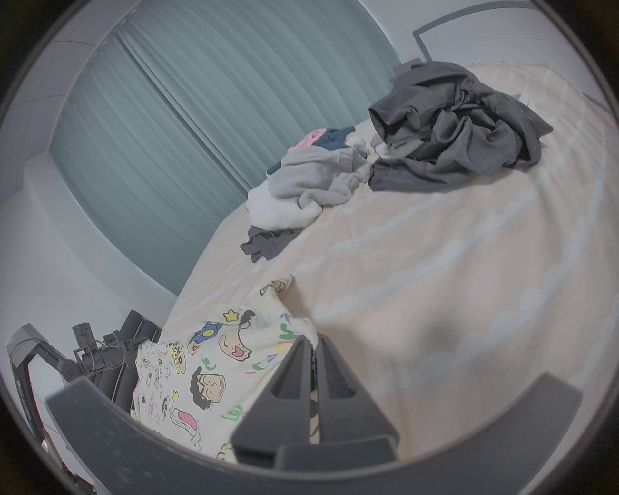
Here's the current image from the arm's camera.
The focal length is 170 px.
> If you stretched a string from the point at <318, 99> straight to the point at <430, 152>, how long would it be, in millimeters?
about 1260 mm
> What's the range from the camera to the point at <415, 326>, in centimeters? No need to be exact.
about 10 cm
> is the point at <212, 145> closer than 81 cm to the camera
no
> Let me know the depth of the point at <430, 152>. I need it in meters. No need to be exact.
about 0.18 m
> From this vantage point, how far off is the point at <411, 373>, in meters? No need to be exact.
about 0.08 m
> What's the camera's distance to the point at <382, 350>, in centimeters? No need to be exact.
about 11 cm
